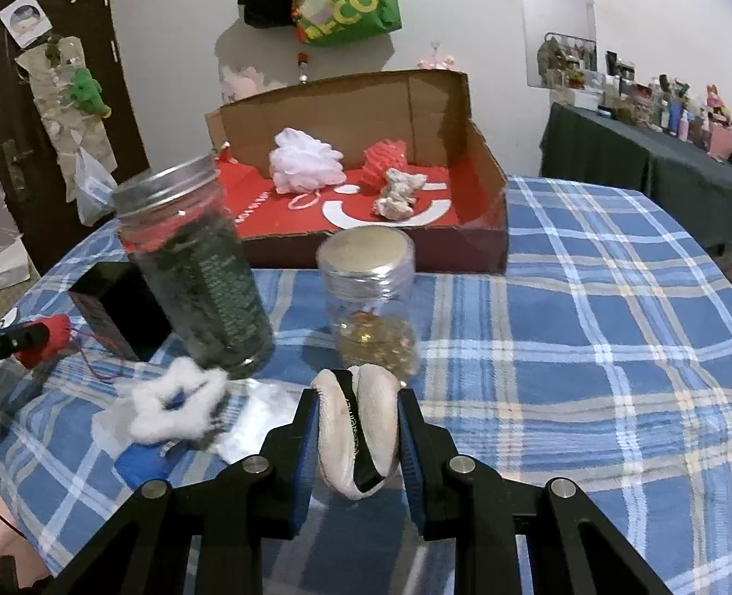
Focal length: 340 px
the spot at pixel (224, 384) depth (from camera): 16.8 centimetres
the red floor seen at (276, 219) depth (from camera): 35.4 centimetres
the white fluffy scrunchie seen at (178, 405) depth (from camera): 16.0 centimetres
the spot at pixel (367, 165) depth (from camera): 36.8 centimetres
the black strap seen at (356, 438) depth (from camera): 10.5 centimetres
